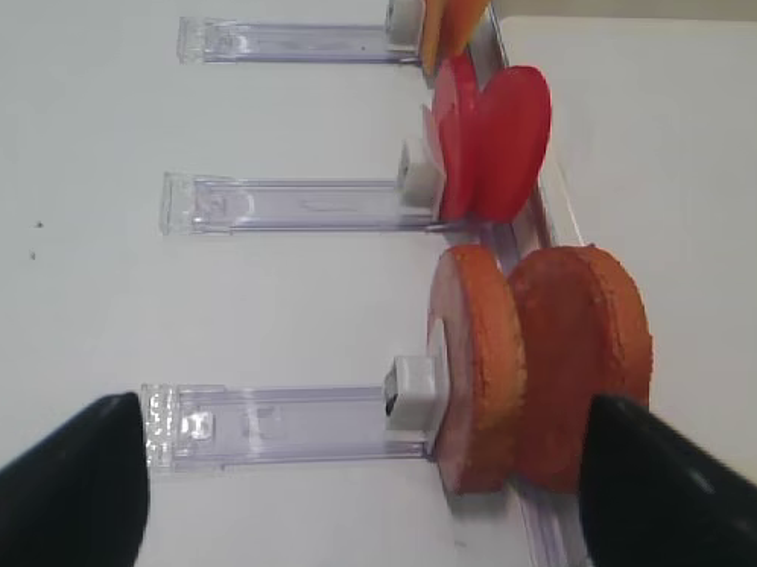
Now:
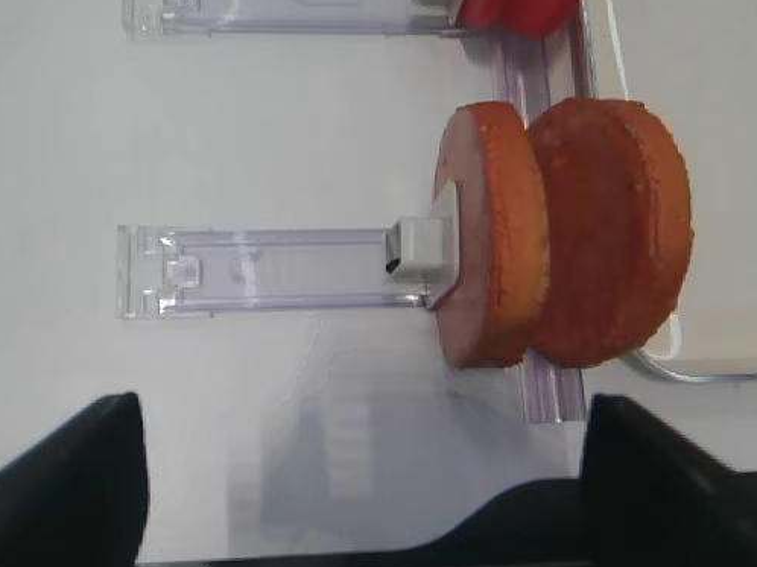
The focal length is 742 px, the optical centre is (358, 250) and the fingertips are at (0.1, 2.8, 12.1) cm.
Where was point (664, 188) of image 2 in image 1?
[618, 298]
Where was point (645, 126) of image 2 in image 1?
[597, 256]
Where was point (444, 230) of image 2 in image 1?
[435, 364]
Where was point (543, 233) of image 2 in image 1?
[516, 332]
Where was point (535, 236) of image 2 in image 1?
[509, 334]
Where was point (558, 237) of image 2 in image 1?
[536, 364]
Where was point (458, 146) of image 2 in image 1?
[441, 288]
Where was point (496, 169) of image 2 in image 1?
[471, 284]
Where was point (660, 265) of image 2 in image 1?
[625, 363]
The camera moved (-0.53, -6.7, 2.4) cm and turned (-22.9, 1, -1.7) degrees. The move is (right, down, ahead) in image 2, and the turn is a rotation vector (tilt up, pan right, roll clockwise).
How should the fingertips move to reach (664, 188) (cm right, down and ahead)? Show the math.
In image 1: (618, 298)
Lens distortion: small
Without the rotation = (618, 298) rotated by (22.9, -1, 1.7) degrees = (620, 1)
Shift in y = 1 - 188 = -187 px
Pixels from centre = 1 - 250 = -249 px
Depth = (focal length · move down - pixels from centre · move ahead) / shift = (742 · (-6.7) - (-249) · 2.4) / (-187) = (-4971.4 - (-597.6)) / (-187) = -4373.8 / (-187) = 23.4 cm
Right of the camera = (x - centre x) · depth / focal length = (664 - 358) · 23.4 / 742 = 9.7 cm
Down from the camera = (y - centre y) · depth / focal length = (188 - 250) · 23.4 / 742 = -2.0 cm
From the fingertips = (right, down, depth) - fingertips = (9.7, -2.0, 23.4) - (0.1, 2.8, 12.1) = (9.6, -4.8, 11.3) cm
Would the fingertips close on that exact spot? no
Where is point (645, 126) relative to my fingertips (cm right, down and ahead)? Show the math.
In image 1: (597, 256)
Lens distortion: small
Without the rotation = (597, 256) rotated by (22.9, -1, 1.7) degrees = (605, -48)
Shift in y = -48 - 126 = -174 px
Pixels from centre = -48 - 250 = -298 px
Depth = (focal length · move down - pixels from centre · move ahead) / shift = (742 · (-6.7) - (-298) · 2.4) / (-174) = (-4971.4 - (-715.2)) / (-174) = -4256.2 / (-174) = 24.5 cm
Right of the camera = (x - centre x) · depth / focal length = (645 - 358) · 24.5 / 742 = 9.5 cm
Down from the camera = (y - centre y) · depth / focal length = (126 - 250) · 24.5 / 742 = -4.1 cm
From the fingertips = (right, down, depth) - fingertips = (9.5, -4.1, 24.5) - (0.1, 2.8, 12.1) = (9.4, -6.9, 12.4) cm
Would the fingertips close on that exact spot? no
